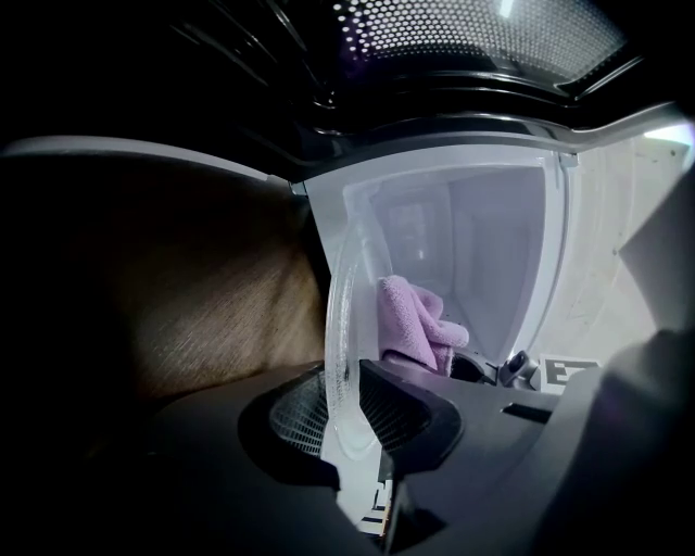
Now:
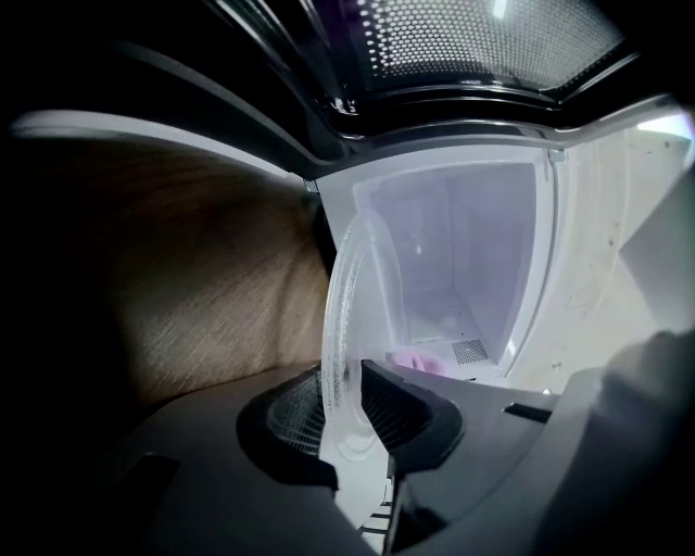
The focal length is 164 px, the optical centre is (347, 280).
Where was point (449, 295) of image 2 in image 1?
[449, 302]
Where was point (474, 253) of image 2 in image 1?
[476, 259]
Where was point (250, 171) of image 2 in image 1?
[231, 174]
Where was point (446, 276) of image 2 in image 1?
[447, 282]
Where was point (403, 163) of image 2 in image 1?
[399, 164]
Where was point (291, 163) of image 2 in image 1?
[271, 165]
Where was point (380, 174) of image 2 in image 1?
[374, 175]
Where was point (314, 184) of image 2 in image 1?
[302, 186]
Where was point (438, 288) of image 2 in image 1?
[438, 294]
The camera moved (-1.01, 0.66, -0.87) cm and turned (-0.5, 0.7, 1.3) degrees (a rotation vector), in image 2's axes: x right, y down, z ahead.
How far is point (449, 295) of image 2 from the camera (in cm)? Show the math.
Match in image 1: (449, 302)
Lens distortion: too large to triangulate
Depth ~ 37.8 cm
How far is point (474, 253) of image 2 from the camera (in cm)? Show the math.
Match in image 1: (476, 259)
Lens distortion: too large to triangulate
Depth ~ 28.8 cm
